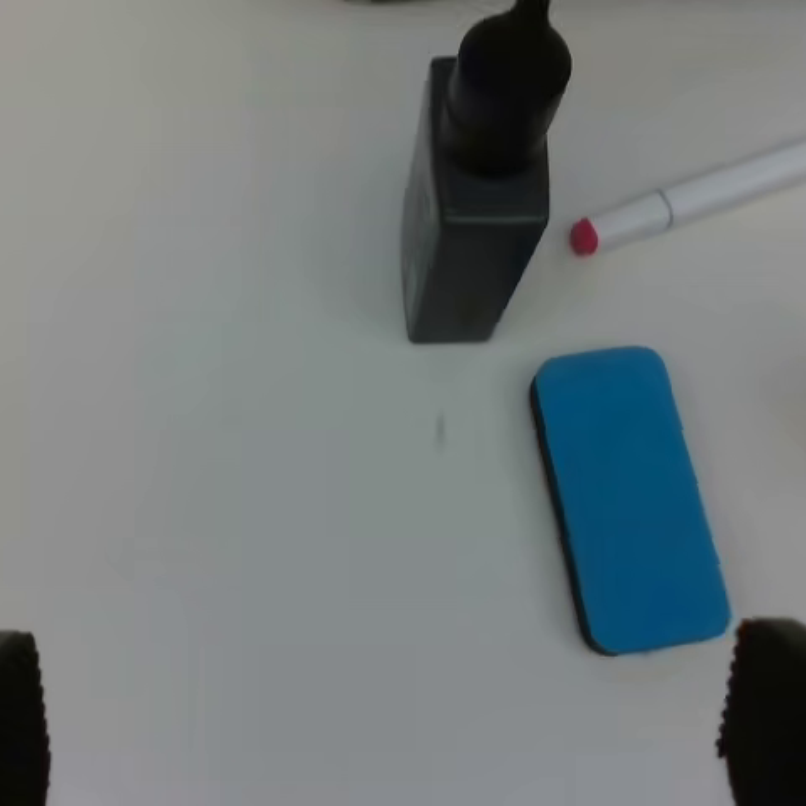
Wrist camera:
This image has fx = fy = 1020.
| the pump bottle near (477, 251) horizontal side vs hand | right |
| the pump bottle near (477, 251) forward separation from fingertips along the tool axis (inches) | 9 |
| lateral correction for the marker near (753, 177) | right |
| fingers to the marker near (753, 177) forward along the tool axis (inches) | 14 |
